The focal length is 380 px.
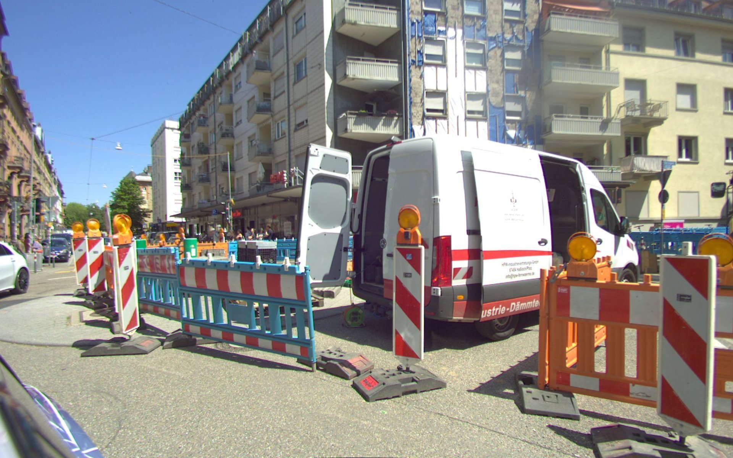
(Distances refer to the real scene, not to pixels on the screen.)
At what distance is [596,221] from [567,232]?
1.63 metres

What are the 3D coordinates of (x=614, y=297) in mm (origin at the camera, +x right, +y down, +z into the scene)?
(3934, 1060, 5911)

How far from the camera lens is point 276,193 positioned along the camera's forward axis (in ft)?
73.2

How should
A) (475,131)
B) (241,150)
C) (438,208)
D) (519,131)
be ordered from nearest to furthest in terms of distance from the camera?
(438,208)
(475,131)
(519,131)
(241,150)

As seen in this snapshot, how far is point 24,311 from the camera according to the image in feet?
21.7

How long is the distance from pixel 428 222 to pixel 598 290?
3384 mm

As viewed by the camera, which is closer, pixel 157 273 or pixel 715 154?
pixel 157 273

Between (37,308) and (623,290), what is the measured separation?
10068mm

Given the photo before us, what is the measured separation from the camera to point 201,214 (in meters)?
42.7

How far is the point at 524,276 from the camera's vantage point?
4.28 metres

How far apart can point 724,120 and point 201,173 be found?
146 ft

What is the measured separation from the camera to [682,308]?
6538mm

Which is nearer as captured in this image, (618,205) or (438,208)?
(438,208)

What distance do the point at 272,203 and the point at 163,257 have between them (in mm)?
22451

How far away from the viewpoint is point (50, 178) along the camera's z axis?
244ft

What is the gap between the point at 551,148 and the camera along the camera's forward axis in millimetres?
4898

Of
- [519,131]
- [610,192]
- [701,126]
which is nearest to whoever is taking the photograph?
[519,131]

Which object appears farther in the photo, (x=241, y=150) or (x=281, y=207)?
(x=241, y=150)

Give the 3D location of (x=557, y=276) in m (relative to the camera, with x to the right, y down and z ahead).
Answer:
(2.42, 0.58, 4.67)

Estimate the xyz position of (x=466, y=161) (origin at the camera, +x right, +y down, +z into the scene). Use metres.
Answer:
(1.14, -0.69, 4.08)

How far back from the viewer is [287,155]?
24094mm

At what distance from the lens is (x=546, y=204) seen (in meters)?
4.65

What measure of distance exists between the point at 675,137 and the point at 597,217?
77.4ft
